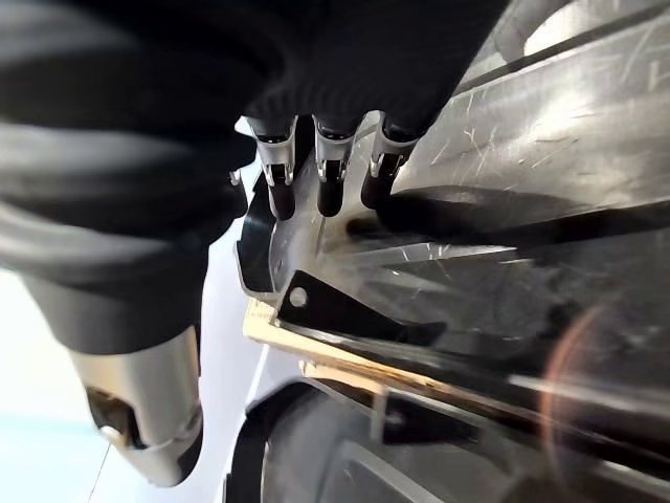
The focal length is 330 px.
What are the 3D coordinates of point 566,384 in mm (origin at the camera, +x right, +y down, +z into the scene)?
(70, 33, 93)

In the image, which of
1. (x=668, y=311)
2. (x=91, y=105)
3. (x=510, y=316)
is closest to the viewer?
(x=91, y=105)

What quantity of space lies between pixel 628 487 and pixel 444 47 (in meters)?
0.10

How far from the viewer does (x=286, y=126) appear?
0.12 meters

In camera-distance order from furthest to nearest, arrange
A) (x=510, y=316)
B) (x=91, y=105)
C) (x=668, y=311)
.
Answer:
(x=510, y=316), (x=668, y=311), (x=91, y=105)

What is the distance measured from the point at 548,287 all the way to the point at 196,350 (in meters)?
0.11

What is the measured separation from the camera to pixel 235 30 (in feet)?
0.16

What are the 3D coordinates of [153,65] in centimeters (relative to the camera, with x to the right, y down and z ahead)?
(-2.1, -2.6, 4.2)

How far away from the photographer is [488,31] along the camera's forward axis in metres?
0.07

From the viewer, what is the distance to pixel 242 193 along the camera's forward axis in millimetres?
77

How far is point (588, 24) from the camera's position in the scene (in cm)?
12.1

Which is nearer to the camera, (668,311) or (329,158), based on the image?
(668,311)

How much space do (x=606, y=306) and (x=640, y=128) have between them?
0.06 meters

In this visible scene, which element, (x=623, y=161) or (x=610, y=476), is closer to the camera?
(x=610, y=476)

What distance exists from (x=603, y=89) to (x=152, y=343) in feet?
0.53

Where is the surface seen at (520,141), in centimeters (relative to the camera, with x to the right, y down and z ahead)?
(7.8, -4.9, 12.9)

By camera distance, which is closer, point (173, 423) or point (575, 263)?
point (173, 423)

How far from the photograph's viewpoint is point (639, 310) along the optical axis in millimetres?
96

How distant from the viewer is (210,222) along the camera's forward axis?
0.205 ft

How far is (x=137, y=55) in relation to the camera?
0.04 m

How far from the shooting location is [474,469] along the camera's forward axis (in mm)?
133

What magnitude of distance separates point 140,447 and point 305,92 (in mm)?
90

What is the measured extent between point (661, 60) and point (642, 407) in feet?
0.36
